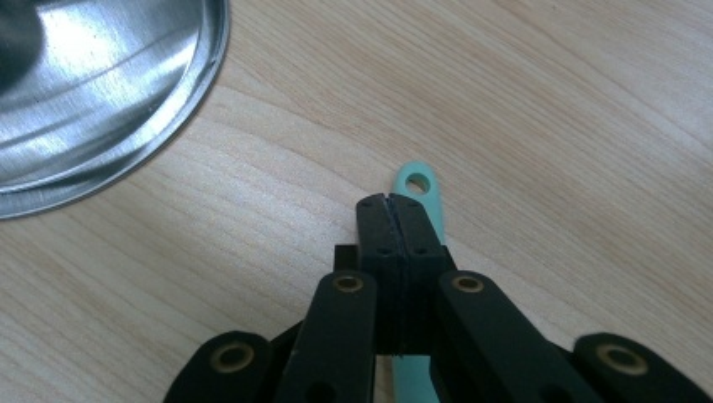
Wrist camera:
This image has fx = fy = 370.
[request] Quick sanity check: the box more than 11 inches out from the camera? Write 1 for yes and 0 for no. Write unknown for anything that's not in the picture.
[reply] unknown
[request] At what distance from the camera does the thin teal handle appear? Write unknown for anything that's not in the picture.
[reply] 5.0 inches
